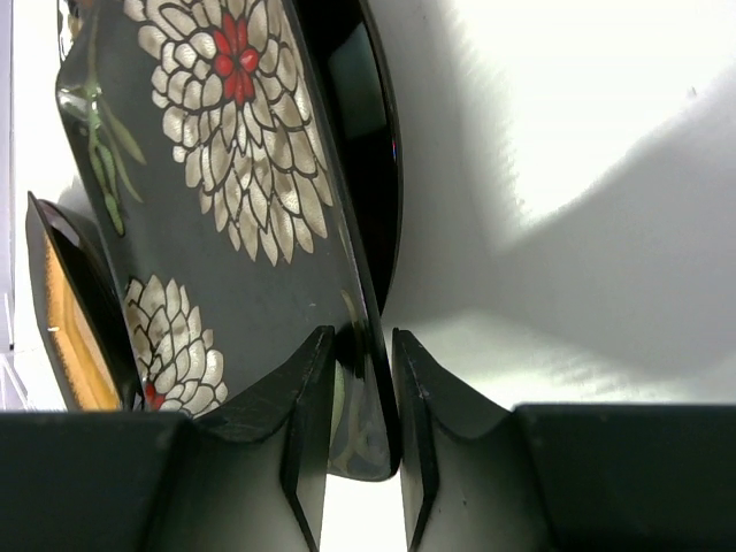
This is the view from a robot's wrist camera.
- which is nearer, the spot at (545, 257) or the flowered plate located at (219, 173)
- The spot at (545, 257).
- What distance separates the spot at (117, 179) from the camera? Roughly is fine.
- Approx. 22 centimeters.
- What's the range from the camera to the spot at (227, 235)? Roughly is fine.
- Approx. 18 centimeters.
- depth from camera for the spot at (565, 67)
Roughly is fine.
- Approx. 11 centimeters.
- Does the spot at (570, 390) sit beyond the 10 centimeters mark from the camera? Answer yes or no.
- Yes.
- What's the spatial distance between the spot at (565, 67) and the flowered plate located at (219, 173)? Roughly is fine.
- Approx. 12 centimeters.
